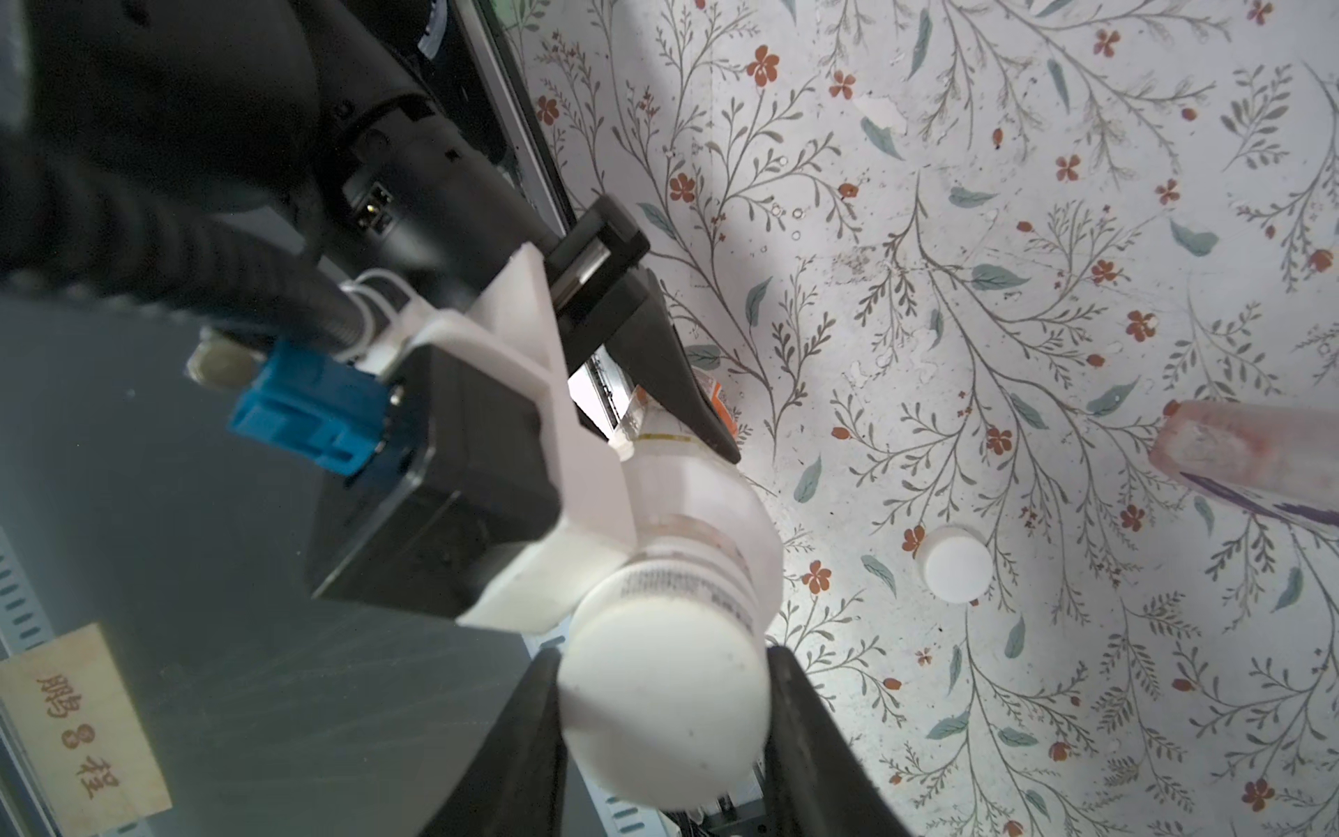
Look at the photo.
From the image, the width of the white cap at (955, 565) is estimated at 4 cm.
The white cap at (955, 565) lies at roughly 28 cm from the camera.
